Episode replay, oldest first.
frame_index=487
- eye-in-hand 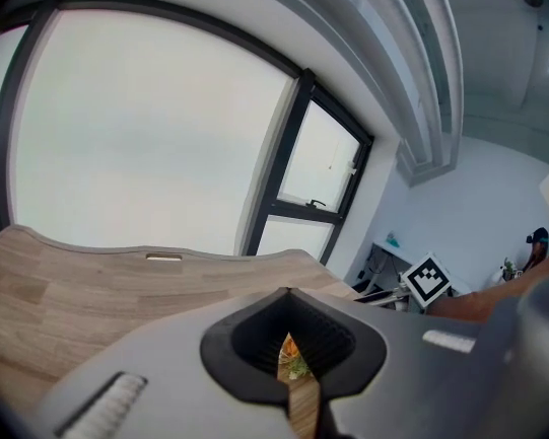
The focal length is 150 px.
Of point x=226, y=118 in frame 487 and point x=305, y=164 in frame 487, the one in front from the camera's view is point x=226, y=118 in frame 487.
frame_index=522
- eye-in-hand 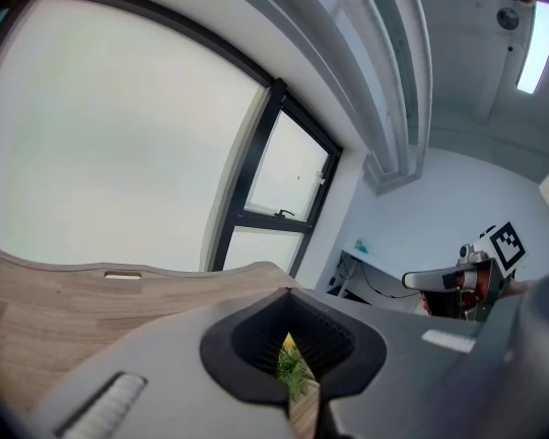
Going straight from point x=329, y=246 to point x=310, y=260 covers 10.1 inches.
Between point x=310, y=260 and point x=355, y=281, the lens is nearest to point x=310, y=260.
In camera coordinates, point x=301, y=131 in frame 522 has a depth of 43.6 inches.
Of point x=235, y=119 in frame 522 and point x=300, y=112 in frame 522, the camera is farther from point x=300, y=112 in frame 522.
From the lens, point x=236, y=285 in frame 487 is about 18.1 inches away.
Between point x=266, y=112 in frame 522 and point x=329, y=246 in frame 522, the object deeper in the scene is point x=329, y=246 in frame 522.
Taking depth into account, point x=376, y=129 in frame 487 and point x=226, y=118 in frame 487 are 49.0 inches apart.
